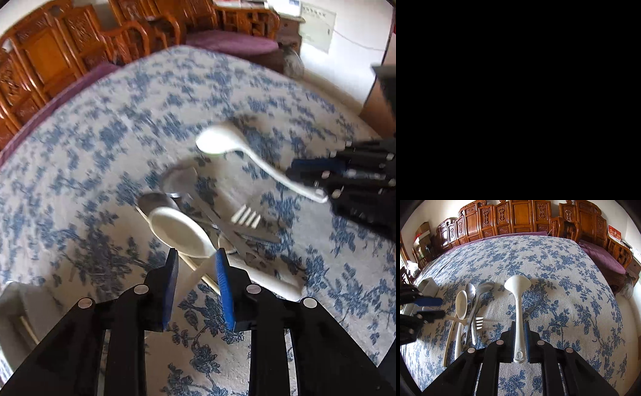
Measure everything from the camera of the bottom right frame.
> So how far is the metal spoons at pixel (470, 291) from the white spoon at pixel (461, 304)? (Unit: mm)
36 mm
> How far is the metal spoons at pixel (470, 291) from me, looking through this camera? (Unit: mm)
184 mm
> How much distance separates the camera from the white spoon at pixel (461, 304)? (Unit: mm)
162 mm
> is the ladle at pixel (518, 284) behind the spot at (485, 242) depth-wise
No
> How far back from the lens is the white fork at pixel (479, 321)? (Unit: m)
0.152 m
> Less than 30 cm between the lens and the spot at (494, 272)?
Yes
